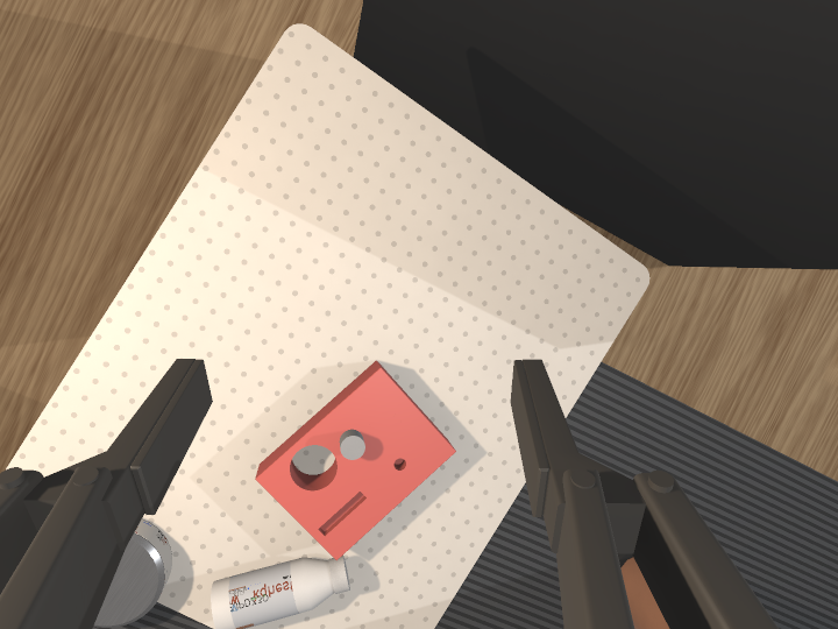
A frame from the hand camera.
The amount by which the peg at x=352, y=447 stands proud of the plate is 18 millimetres.
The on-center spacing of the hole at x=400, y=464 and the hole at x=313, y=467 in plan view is 74 millimetres.
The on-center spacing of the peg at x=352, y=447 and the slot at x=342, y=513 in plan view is 64 millimetres.
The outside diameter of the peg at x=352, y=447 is 21 millimetres.
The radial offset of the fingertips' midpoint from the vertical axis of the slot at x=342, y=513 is 186 millimetres.
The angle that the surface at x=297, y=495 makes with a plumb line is 90 deg.
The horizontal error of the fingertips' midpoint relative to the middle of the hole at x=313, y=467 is 145 millimetres.
